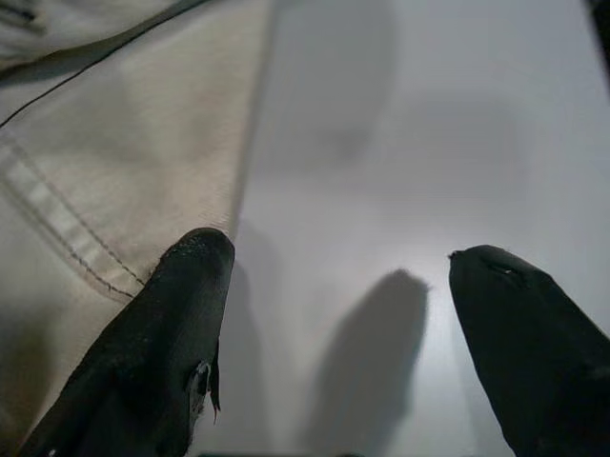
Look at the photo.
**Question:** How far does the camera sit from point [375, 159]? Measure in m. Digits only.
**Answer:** 0.123

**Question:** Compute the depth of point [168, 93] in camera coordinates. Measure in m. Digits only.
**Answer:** 0.110

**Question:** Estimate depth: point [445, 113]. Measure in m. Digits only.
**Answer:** 0.134

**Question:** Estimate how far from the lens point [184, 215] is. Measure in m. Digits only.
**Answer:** 0.106

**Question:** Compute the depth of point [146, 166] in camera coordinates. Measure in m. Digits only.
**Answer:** 0.106

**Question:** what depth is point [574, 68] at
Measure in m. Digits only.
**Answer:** 0.151

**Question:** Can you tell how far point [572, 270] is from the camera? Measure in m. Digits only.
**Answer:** 0.124

